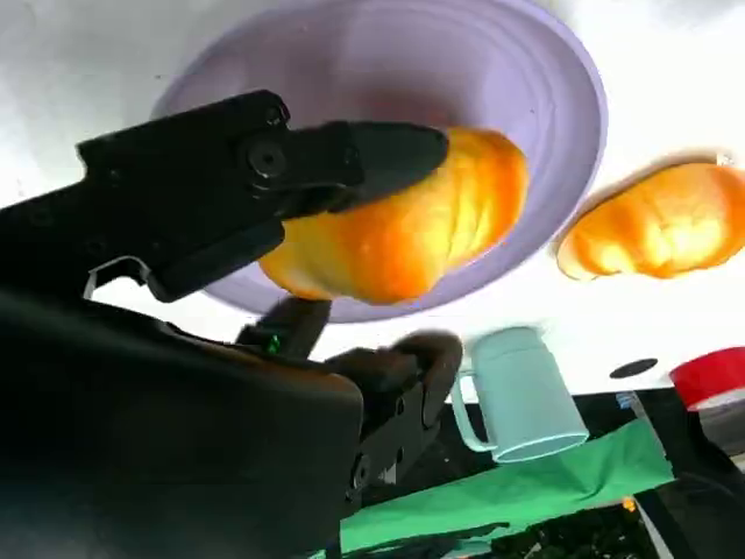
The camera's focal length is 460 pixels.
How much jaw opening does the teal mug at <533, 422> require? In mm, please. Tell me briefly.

The width across the teal mug at <533, 422> works out to 92 mm.

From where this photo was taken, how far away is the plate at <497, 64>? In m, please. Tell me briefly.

The distance from the camera to the plate at <497, 64> is 0.174 m.

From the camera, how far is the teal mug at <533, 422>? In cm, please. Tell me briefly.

In camera coordinates, the teal mug at <533, 422> has a depth of 34.9 cm.

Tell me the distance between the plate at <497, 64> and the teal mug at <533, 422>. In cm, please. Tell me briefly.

The 3D distance between the plate at <497, 64> and the teal mug at <533, 422> comes to 26.9 cm.

